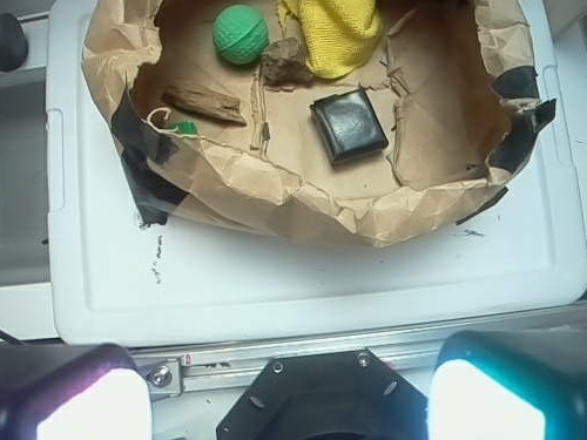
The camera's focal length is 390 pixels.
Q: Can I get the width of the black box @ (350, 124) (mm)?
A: 41 millimetres
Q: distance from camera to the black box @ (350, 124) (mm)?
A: 266 millimetres
